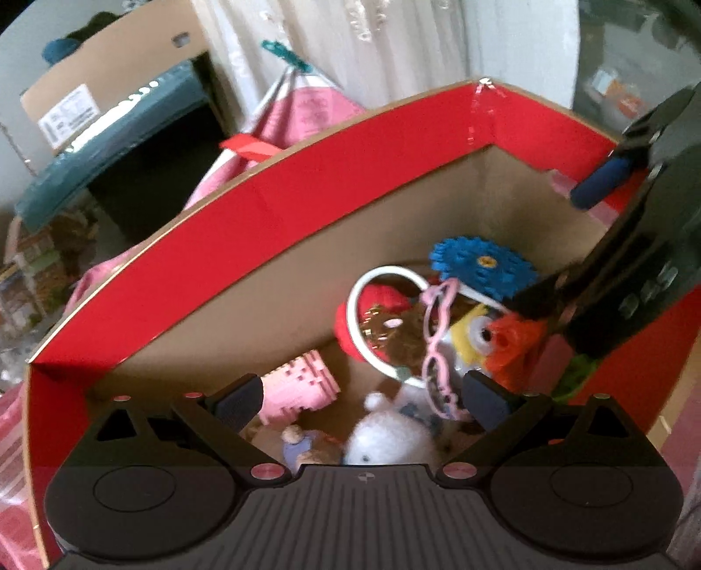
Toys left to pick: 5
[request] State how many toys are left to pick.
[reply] There are 5 toys left to pick.
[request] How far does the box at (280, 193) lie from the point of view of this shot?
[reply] 22.9 centimetres
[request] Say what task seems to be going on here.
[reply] Picking toys from a box
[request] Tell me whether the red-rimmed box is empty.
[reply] No, it holds several items
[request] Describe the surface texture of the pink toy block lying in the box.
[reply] Studded with small raised bumps
